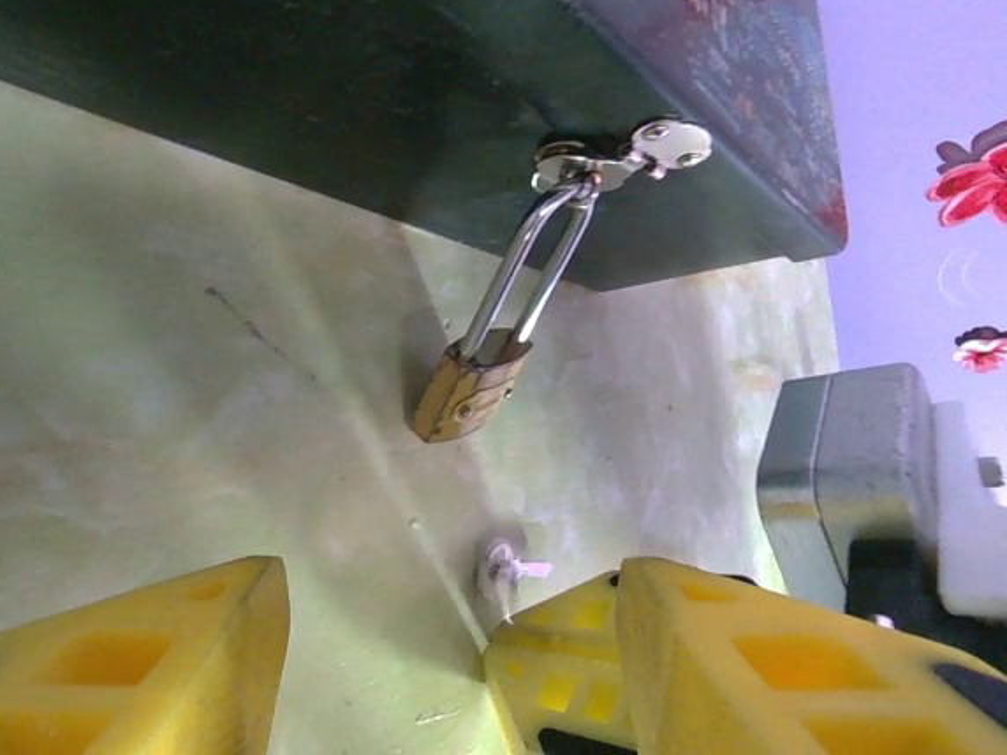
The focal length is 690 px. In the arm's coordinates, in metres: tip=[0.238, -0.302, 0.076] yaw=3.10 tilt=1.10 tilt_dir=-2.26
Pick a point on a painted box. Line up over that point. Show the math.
Painted box: at (233, 51)
Going straight down, the gripper lands at: (206, 538)
Offset right in the image ≈ -0.027 m, after correcting for the viewing angle (in raw pixels, the point is right of the landing spot)
Offset up in the image ≈ 0.076 m
Image right, in the arm's axes = (cos(yaw), sin(yaw)) = (cos(3.10), sin(3.10)) = (-0.999, 0.042)
Image up, in the arm's axes = (-sin(yaw), cos(yaw)) = (-0.042, -0.999)
Move = offset right × image right + offset up × image up = -0.027 × (-0.999, 0.042) + 0.076 × (-0.042, -0.999) = (0.024, -0.077) m
Target = tip + move = (0.238, -0.302) + (0.024, -0.077) = (0.262, -0.379) m
Length of the move = √(0.024² + (-0.077)²) = 0.081 m
Lined up already (within 0.02 m)? 0.081 ≥ 0.02, so no
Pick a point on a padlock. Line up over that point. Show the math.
Padlock: at (467, 395)
Going straight down, the gripper lands at: (206, 538)
Offset right in the image ≈ 0.055 m
Offset up in the image ≈ 0.034 m
Image right, in the arm's axes = (cos(yaw), sin(yaw)) = (cos(3.10), sin(3.10)) = (-0.999, 0.042)
Image up, in the arm's axes = (-sin(yaw), cos(yaw)) = (-0.042, -0.999)
Move = offset right × image right + offset up × image up = 0.055 × (-0.999, 0.042) + 0.034 × (-0.042, -0.999) = (-0.056, -0.032) m
Target = tip + move = (0.238, -0.302) + (-0.056, -0.032) = (0.182, -0.334) m
Length of the move = √((-0.056)² + (-0.032)²) = 0.064 m
Lined up already (within 0.02 m)? 0.064 ≥ 0.02, so no
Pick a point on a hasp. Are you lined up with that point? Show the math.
Hasp: at (611, 166)
Going straight down, the gripper lands at: (206, 538)
Offset right in the image ≈ 0.044 m
Offset up in the image ≈ 0.076 m
Image right, in the arm's axes = (cos(yaw), sin(yaw)) = (cos(3.10), sin(3.10)) = (-0.999, 0.042)
Image up, in the arm's axes = (-sin(yaw), cos(yaw)) = (-0.042, -0.999)
Move = offset right × image right + offset up × image up = 0.044 × (-0.999, 0.042) + 0.076 × (-0.042, -0.999) = (-0.047, -0.074) m
Target = tip + move = (0.238, -0.302) + (-0.047, -0.074) = (0.191, -0.376) m
Length of the move = √((-0.047)² + (-0.074)²) = 0.088 m
Lined up (within 0.02 m)? 0.088 ≥ 0.02, so no
